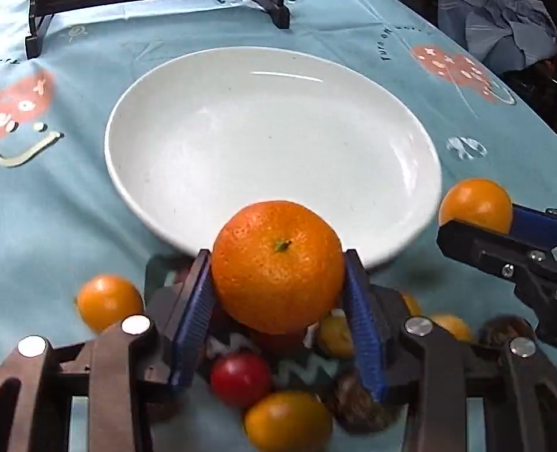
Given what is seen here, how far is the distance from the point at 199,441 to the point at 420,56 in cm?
50.3

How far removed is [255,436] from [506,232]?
154 millimetres

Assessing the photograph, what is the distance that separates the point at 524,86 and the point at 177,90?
999 mm

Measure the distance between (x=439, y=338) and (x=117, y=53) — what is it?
40.0cm

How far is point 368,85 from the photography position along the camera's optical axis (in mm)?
324

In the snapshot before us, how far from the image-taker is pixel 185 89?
0.299m

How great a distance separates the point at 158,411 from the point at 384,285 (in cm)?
16.2

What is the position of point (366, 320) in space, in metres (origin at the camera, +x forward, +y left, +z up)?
(0.085, -0.021, -0.024)

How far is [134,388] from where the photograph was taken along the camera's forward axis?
58mm

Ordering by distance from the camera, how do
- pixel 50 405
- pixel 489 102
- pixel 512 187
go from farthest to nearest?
1. pixel 489 102
2. pixel 512 187
3. pixel 50 405

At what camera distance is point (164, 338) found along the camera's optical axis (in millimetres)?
76

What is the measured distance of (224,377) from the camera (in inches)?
6.66

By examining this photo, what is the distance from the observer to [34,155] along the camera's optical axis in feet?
0.795

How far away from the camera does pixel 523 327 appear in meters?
0.202

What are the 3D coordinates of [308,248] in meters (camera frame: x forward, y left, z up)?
(0.108, -0.009, -0.007)

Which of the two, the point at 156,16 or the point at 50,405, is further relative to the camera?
the point at 156,16

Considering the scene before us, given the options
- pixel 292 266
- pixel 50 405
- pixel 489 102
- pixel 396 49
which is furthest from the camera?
pixel 396 49

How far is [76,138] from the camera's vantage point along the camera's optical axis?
262mm

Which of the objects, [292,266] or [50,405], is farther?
[292,266]

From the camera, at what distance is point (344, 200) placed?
26.3 cm

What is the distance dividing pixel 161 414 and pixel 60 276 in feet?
0.347

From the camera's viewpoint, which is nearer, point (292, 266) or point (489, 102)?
point (292, 266)

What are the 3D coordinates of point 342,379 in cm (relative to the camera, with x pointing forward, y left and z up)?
(18.5, -3.5, -8.6)
